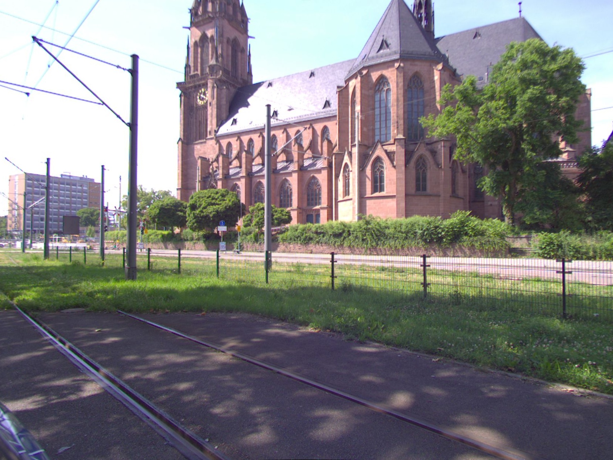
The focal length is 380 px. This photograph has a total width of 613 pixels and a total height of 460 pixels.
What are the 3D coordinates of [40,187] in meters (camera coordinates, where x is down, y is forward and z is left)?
(-3.00, 27.82, 19.30)

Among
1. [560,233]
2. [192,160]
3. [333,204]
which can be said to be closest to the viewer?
[560,233]

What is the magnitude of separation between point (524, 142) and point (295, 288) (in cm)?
2839

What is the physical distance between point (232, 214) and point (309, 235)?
13.3 m

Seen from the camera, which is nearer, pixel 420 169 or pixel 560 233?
pixel 560 233

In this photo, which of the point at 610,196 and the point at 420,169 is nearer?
the point at 610,196

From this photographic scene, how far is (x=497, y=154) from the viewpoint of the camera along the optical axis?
103ft

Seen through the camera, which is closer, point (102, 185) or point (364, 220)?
point (102, 185)

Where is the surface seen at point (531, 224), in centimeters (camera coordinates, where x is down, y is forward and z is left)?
(-50, 3328, -1968)

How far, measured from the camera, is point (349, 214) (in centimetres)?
4352

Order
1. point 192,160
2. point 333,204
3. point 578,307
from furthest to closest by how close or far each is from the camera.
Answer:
point 192,160, point 333,204, point 578,307

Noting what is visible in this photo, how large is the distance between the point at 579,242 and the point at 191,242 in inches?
1754

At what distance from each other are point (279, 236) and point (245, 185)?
900 inches

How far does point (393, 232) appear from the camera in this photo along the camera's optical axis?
32955 mm

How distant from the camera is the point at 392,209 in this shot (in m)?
40.1

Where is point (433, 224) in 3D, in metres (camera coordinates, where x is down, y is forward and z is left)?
(-0.45, 30.39, -10.12)

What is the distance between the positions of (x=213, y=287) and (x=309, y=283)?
350 centimetres

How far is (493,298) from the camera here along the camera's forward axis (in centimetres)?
835

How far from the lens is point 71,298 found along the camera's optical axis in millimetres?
9353

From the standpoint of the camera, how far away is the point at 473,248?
95.0 ft

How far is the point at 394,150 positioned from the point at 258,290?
111ft

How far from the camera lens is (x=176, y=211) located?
57.3 m

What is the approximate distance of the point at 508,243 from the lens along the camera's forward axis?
27944 millimetres
